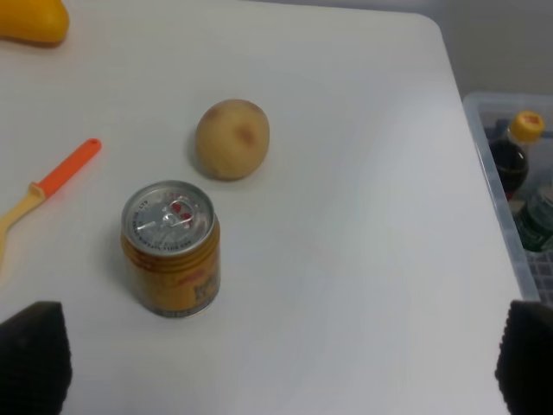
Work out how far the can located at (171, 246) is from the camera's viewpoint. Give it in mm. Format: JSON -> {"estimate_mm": 331}
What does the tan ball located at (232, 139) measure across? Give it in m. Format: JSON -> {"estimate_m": 0.065}
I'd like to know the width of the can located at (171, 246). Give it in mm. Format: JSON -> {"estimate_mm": 62}
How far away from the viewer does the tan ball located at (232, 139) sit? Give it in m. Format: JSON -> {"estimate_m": 0.446}
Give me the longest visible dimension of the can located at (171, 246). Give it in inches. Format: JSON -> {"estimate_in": 3.9}
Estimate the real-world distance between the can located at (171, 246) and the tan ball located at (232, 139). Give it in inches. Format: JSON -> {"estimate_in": 5.7}
